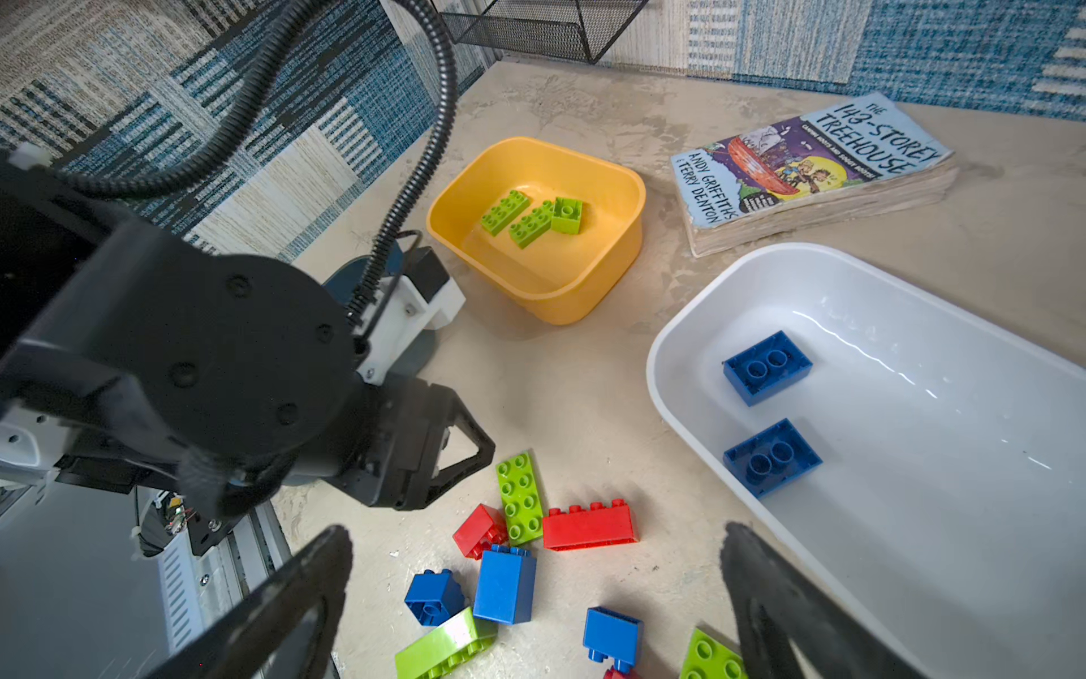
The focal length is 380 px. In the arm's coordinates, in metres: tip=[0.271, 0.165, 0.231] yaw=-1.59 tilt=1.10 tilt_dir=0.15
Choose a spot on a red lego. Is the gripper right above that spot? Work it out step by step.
Red lego: pixel (601, 527)
Going straight down, the gripper lands at: (641, 599)
Gap right in the image ≈ -0.018 m
Gap up in the image ≈ 0.039 m
Image right, in the arm's axes = (cos(yaw), sin(yaw)) = (cos(-1.59), sin(-1.59)) = (-0.019, -1.000)
Image up, in the arm's axes = (-sin(yaw), cos(yaw)) = (1.000, -0.019)
Move = gap right * image right + gap up * image up = -0.018 * (-0.019, -1.000) + 0.039 * (1.000, -0.019) = (0.039, 0.017) m
New position = tip + move = (0.271, 0.165) + (0.039, 0.017) = (0.310, 0.182) m
Length of the move = sqrt(0.039^2 + 0.017^2) = 0.043 m
Lined up (within 0.02 m)? 0.043 >= 0.02, so no
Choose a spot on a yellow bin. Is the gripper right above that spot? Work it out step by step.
Yellow bin: pixel (552, 267)
Going straight down, the gripper lands at: (641, 599)
Gap right in the image ≈ -0.056 m
Gap up in the image ≈ 0.305 m
Image right, in the arm's axes = (cos(yaw), sin(yaw)) = (cos(-1.59), sin(-1.59)) = (-0.019, -1.000)
Image up, in the arm's axes = (-sin(yaw), cos(yaw)) = (1.000, -0.019)
Move = gap right * image right + gap up * image up = -0.056 * (-0.019, -1.000) + 0.305 * (1.000, -0.019) = (0.306, 0.050) m
New position = tip + move = (0.271, 0.165) + (0.306, 0.050) = (0.577, 0.215) m
Length of the move = sqrt(0.306^2 + 0.050^2) = 0.310 m
Lined up (within 0.02 m)? 0.310 >= 0.02, so no
